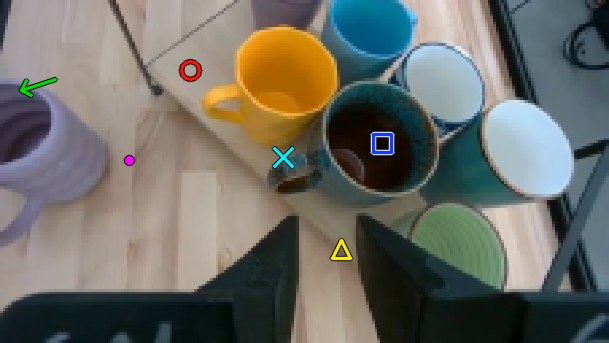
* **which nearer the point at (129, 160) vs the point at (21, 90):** the point at (21, 90)
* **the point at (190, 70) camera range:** 13.8 in
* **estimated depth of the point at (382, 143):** 12.3 in
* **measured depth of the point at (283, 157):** 13.7 in
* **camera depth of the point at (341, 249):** 13.4 in
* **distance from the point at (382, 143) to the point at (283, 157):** 4.3 in
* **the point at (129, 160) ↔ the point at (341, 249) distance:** 10.1 in
